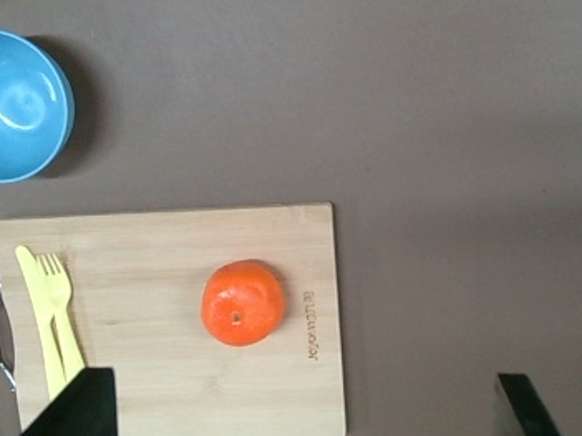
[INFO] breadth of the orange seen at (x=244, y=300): 72 mm
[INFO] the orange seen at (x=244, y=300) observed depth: 560 mm
